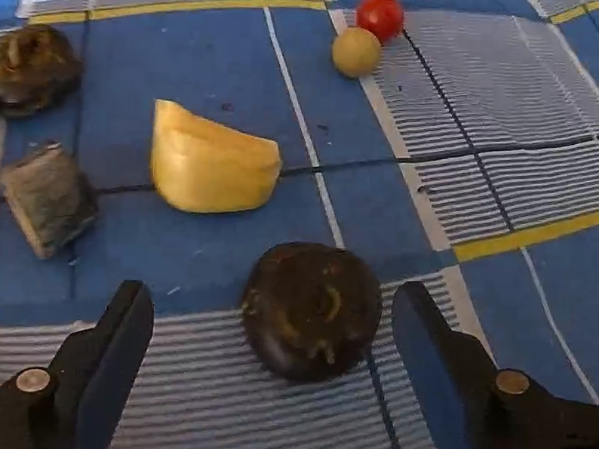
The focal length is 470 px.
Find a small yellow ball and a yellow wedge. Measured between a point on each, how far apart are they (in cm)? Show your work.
Small yellow ball: at (357, 51), depth ≈ 21.0 cm
Yellow wedge: at (213, 168), depth ≈ 15.3 cm
Gap in the image plane ≈ 8.0 cm
Depth gap = 21.0 - 15.3 = 5.7 cm
Total distance = sqrt(gap in the image plane^2 + depth gap^2) = sqrt(8.0^2 + 5.7^2) = 9.8 cm
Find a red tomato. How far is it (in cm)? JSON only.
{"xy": [379, 16], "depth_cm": 22.6}
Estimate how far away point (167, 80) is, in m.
0.203
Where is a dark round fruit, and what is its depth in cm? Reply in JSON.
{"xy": [311, 332], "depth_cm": 12.3}
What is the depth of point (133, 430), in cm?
11.9
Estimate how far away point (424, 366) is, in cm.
8.7
